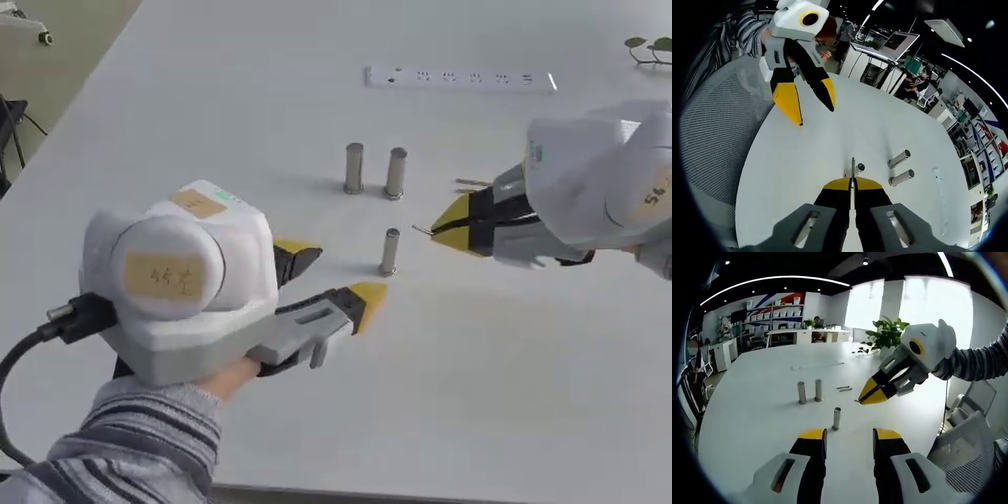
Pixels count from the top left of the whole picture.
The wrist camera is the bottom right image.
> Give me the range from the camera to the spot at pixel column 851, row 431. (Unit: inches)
9.6 inches
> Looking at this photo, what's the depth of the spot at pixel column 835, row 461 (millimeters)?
171 millimeters
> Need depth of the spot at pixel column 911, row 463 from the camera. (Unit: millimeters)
49 millimeters
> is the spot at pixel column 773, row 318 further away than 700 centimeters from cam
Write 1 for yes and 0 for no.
0
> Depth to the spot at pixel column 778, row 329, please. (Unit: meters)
3.670 meters
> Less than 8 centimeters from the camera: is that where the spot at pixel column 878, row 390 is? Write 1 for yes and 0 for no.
0
